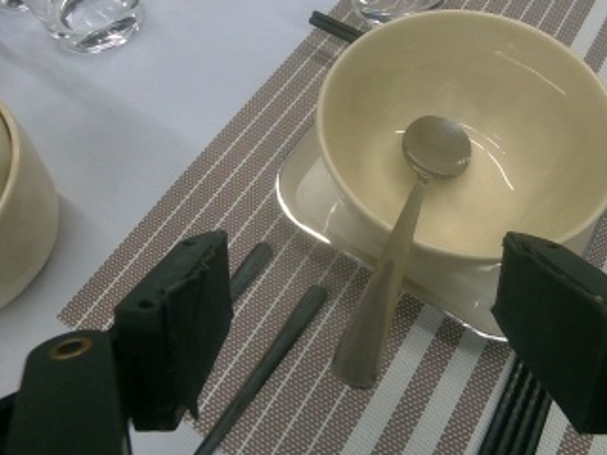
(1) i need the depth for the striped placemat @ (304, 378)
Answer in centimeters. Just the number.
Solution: 19.3
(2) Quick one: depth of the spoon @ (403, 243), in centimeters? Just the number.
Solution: 13.9
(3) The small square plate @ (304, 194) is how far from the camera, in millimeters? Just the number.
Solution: 228
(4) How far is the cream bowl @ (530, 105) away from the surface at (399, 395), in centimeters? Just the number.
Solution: 15.2
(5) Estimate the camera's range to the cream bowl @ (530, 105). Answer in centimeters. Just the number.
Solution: 19.3
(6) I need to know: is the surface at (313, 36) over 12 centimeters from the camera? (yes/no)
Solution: yes
